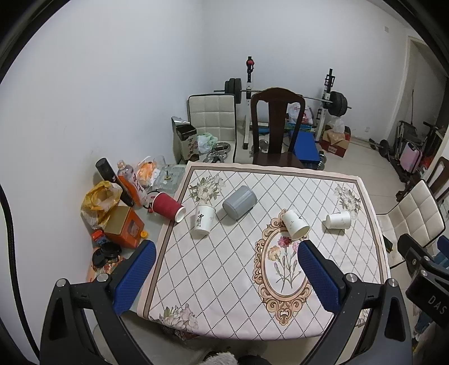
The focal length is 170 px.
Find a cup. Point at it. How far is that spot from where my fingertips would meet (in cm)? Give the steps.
Where the fingertips would meet: at (224, 235), depth ≈ 13.1 cm
Cup: at (295, 228), depth ≈ 52.2 cm
Forward = object depth - fingertip depth = 52.2 - 13.1 = 39.1 cm
Right of the fingertips ≈ 23.1 cm
Down from the fingertips ≈ 8.8 cm
Distance = sqrt(forward^2 + right^2 + down^2) = sqrt(39.1^2 + 23.1^2 + 8.8^2) = 46.3 cm
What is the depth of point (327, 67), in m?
1.51
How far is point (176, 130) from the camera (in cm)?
117.4
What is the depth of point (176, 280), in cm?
48.8
